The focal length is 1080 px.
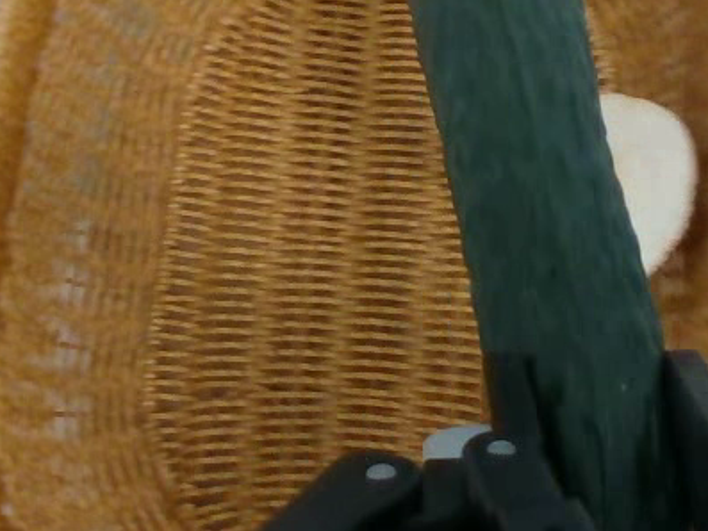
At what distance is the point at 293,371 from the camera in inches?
15.52

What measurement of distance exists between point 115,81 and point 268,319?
0.358ft

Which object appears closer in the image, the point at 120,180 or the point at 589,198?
the point at 589,198

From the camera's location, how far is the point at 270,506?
382 mm

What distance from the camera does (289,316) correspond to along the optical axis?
401 millimetres

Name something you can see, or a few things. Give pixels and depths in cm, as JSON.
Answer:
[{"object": "cucumber", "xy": [539, 220], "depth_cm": 18.7}, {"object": "mushroom", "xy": [655, 184], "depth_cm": 34.2}, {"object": "basket", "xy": [211, 312], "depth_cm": 40.7}]

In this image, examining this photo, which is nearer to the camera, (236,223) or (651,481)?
(651,481)

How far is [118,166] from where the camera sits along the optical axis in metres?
0.415

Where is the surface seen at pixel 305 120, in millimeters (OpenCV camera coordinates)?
(-19, -56, 421)

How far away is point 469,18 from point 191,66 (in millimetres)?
248

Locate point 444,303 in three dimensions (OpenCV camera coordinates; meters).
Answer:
(0.033, 0.014, 0.391)

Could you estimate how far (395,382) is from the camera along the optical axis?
38.6 centimetres

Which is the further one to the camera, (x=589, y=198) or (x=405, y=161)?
(x=405, y=161)

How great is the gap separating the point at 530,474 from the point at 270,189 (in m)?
0.290

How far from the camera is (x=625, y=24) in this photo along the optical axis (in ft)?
1.323

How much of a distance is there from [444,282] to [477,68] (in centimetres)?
19.9

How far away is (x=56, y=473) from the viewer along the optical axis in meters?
0.377

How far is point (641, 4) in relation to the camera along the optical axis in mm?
400
